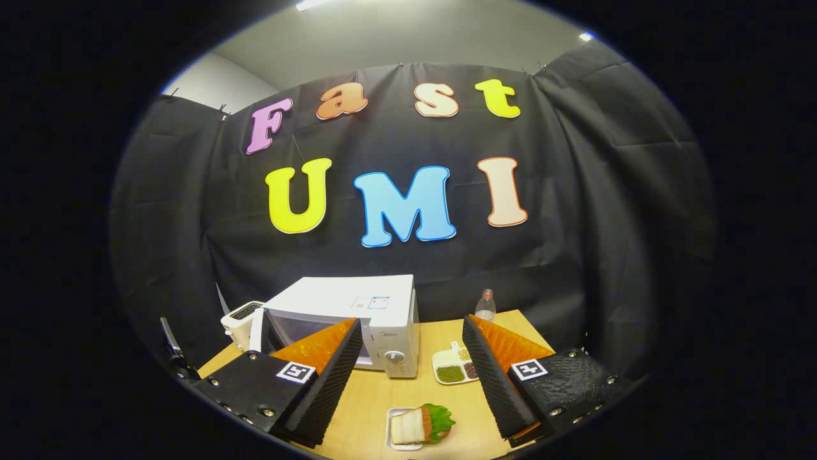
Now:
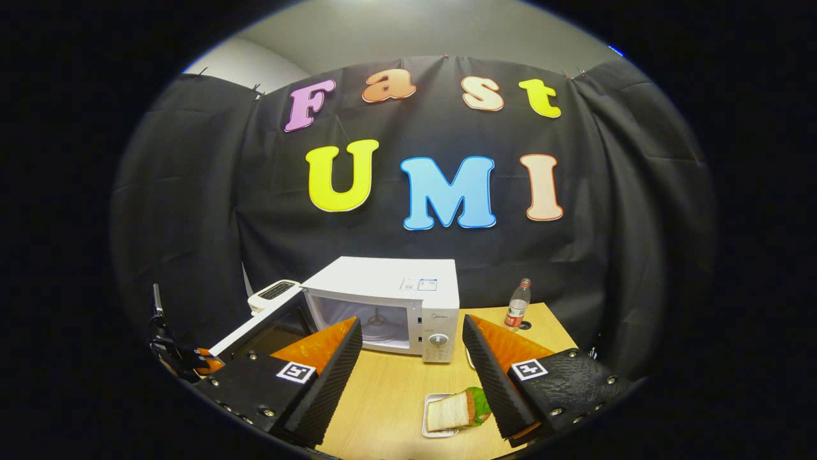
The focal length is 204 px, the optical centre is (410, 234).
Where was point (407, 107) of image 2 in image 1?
[360, 121]
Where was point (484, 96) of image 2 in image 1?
[438, 102]
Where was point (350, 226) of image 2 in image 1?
[310, 246]
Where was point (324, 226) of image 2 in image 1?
[287, 247]
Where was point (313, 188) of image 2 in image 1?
[273, 210]
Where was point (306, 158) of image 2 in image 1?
[266, 180]
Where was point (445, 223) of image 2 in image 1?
[403, 238]
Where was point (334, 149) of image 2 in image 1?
[290, 170]
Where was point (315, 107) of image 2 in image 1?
[274, 128]
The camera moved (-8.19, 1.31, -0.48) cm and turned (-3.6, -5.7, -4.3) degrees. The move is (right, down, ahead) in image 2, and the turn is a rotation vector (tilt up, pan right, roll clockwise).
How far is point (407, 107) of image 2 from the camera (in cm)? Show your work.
In image 1: (360, 121)
Lens distortion: too large to triangulate
Estimated depth ≈ 65.5 cm
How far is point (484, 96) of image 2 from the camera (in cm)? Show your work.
In image 1: (438, 102)
Lens distortion: too large to triangulate
Estimated depth ≈ 61.5 cm
